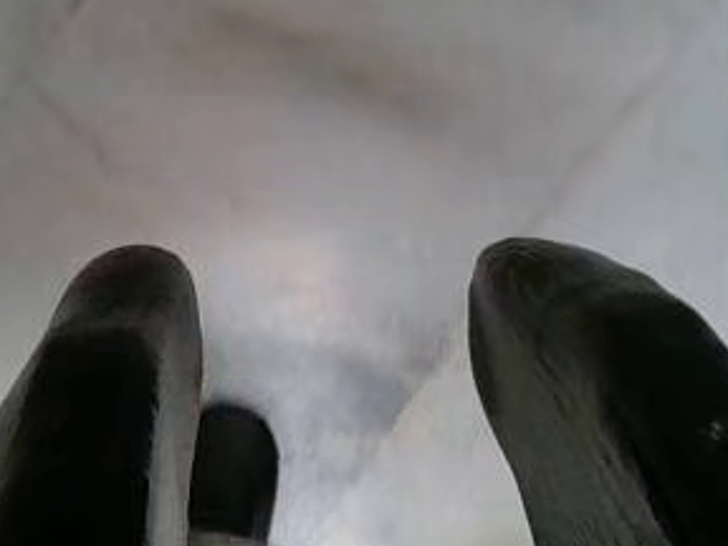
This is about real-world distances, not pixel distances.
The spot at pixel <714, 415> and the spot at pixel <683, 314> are 0.012 meters apart.
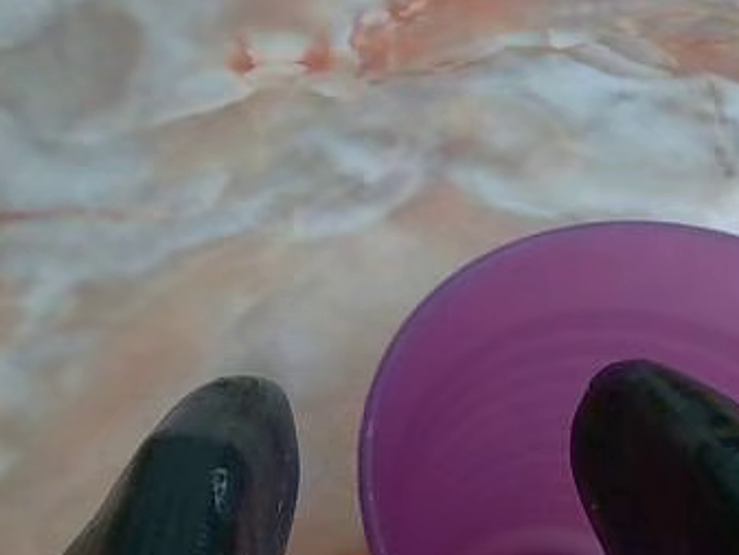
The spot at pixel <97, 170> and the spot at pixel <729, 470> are 0.208 meters apart.
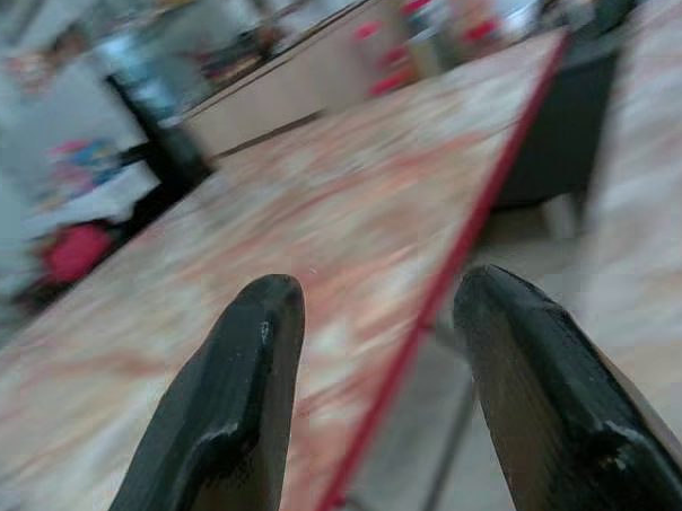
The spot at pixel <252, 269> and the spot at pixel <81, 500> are 0.275 meters apart.
